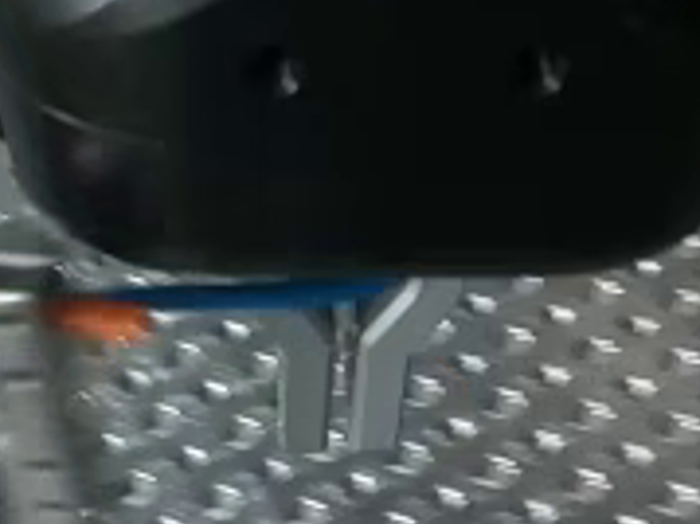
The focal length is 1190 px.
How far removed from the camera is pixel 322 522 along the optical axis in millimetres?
265

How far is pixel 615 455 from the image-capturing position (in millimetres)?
279

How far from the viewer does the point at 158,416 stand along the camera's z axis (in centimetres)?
28.4

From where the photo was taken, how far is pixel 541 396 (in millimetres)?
288

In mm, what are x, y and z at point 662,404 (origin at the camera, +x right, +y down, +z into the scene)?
(74, 34, 288)

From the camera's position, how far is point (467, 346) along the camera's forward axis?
299mm

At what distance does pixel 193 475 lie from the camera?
27.1 centimetres

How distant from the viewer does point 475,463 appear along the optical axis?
0.903 ft

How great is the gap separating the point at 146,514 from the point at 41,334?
184 millimetres

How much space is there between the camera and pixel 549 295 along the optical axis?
1.019ft

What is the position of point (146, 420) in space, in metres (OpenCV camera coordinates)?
(-0.049, 0.038, 0.283)

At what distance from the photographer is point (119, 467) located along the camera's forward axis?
0.892ft

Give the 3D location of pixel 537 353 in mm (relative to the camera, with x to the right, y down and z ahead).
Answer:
(46, 23, 298)

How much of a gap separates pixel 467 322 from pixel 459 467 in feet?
0.145
